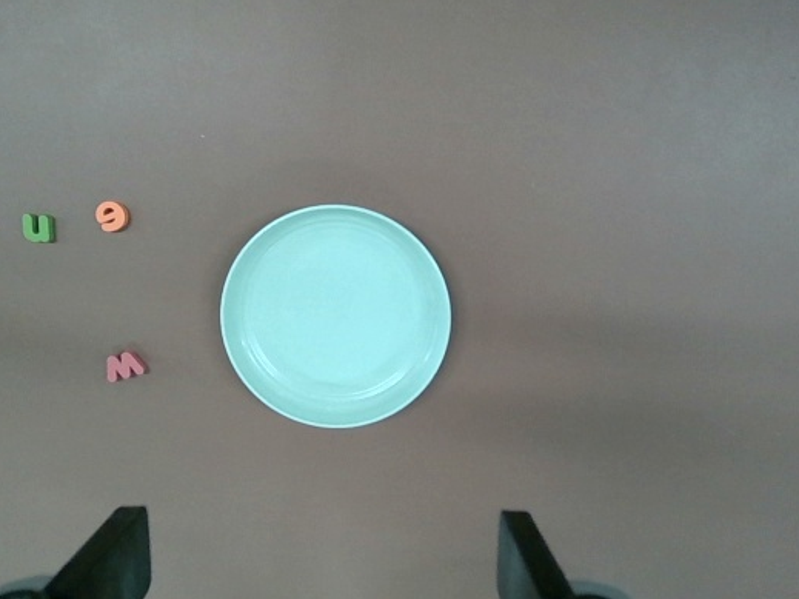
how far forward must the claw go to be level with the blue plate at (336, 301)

37.1 cm

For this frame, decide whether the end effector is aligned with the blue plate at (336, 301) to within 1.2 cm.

no

